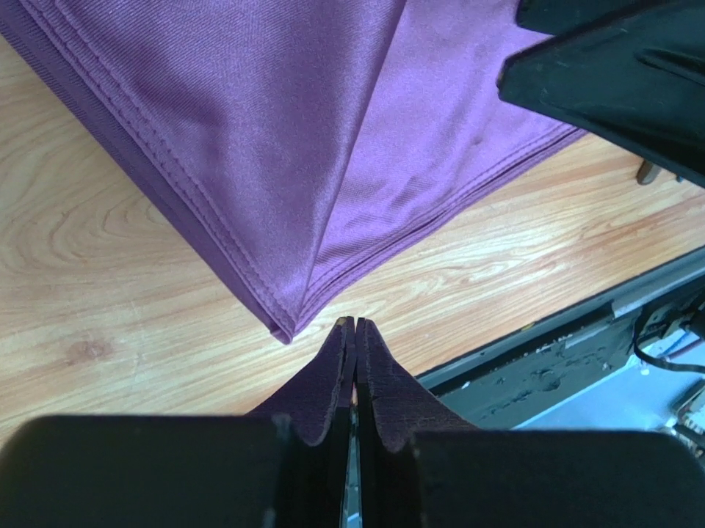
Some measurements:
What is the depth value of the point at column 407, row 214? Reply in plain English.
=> I'd say 0.209 m.
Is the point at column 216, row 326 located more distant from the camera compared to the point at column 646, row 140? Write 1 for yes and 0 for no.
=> 1
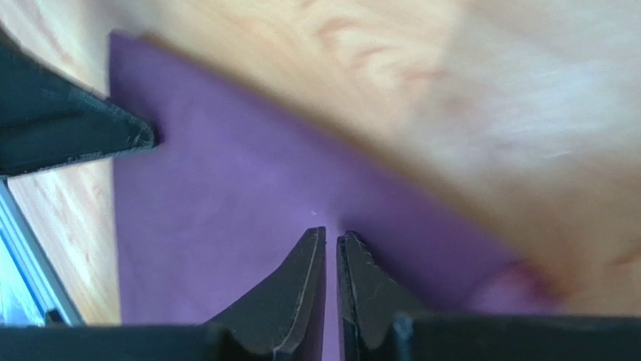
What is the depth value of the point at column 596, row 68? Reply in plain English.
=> I'd say 0.111 m.
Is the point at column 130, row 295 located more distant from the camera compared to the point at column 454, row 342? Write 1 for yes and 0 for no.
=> 1
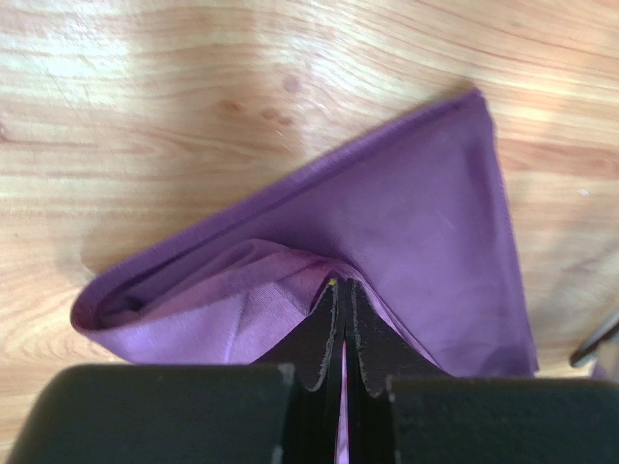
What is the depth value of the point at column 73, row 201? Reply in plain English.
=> I'd say 0.133 m.
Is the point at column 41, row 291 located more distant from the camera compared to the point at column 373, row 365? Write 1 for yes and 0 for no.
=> 1
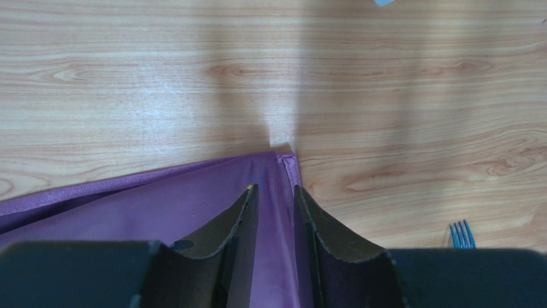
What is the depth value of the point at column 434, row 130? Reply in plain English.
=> I'd say 0.199 m.
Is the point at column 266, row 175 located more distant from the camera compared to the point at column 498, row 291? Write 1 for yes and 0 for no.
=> 1
